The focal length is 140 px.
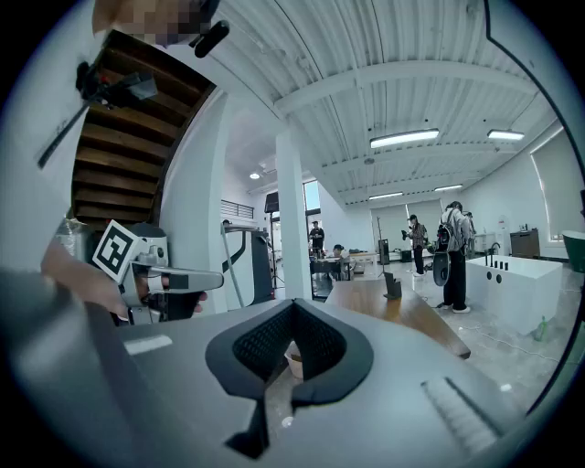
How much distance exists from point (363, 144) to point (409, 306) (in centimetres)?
280.2

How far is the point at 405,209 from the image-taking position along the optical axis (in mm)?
4160

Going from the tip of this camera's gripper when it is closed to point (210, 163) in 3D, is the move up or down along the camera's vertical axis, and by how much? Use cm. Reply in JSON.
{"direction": "up", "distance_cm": 57.3}

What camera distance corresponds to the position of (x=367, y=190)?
4.331 m

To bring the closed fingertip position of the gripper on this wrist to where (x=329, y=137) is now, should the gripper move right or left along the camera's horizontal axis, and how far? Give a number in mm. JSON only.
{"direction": "right", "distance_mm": 640}

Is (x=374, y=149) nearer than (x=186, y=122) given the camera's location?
No

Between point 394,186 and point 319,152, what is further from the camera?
point 394,186

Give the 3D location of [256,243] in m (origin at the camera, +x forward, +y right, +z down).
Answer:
(1.508, -0.420, 0.124)

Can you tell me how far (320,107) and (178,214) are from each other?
222.6cm

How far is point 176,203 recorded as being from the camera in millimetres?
1230

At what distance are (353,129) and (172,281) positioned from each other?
2759mm

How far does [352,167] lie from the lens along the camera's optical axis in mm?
2744

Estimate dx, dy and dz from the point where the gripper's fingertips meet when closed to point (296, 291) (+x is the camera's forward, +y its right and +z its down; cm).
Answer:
(131.6, 3.5, 58.1)

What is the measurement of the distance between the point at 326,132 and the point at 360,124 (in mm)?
580

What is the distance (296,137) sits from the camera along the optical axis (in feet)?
5.755

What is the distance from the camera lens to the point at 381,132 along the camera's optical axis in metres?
1.798

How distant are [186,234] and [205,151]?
2.403 feet

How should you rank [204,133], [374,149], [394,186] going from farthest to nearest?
[394,186] > [374,149] > [204,133]

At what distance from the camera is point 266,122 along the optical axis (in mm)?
1441

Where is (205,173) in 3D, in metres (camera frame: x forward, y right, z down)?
(0.908, -0.683, -0.456)

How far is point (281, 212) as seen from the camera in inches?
62.09

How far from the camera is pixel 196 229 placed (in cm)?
90.5

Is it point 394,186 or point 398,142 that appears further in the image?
point 394,186

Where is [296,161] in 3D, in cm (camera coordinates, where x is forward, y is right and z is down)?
(164.4, 3.3, -90.7)

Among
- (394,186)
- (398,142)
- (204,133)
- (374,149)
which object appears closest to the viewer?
(204,133)

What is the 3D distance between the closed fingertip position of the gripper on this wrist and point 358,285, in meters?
1.158

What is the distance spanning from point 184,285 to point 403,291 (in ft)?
3.696
